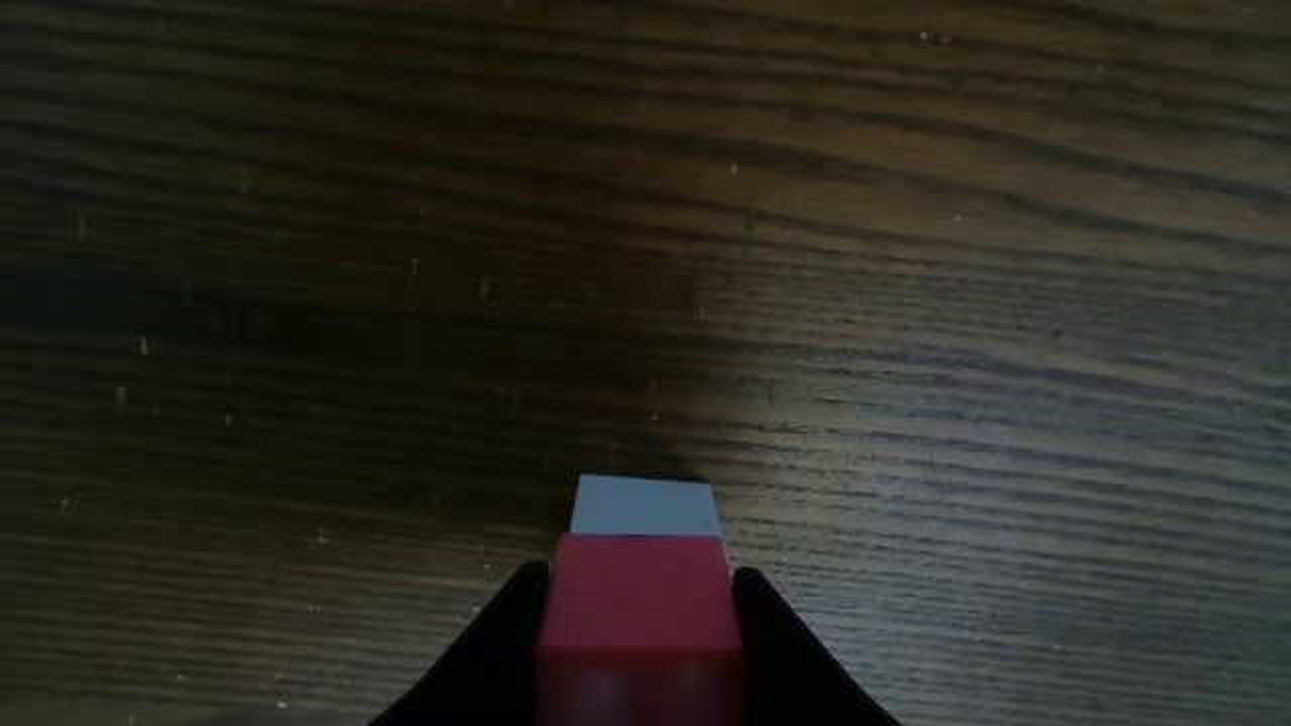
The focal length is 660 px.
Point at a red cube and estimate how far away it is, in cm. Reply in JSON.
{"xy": [638, 638], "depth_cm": 7.7}
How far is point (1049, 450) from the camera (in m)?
0.128
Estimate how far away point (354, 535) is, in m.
0.131
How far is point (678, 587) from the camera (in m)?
0.087
